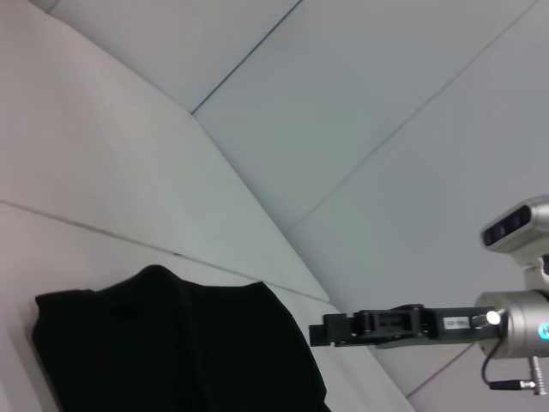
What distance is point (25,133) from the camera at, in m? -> ~0.496 meters.
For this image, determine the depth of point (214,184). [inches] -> ~35.9 inches.
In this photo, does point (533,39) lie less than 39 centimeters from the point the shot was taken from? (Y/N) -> N.
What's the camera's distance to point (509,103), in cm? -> ~94.3 centimeters.
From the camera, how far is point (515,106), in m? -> ~0.937 meters.
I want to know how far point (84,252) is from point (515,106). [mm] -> ~810 millimeters.
